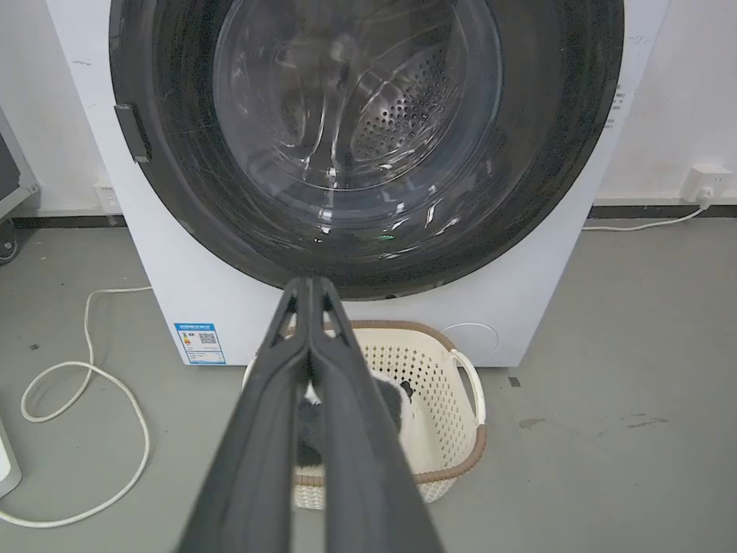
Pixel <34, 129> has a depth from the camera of 871mm.
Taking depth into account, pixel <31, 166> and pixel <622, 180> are 1650mm apart.
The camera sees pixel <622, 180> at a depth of 1077mm.
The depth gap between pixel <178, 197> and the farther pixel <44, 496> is 85mm.
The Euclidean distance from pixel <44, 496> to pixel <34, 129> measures 918mm.
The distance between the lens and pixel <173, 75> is 351mm.
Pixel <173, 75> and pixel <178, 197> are 130mm apart.
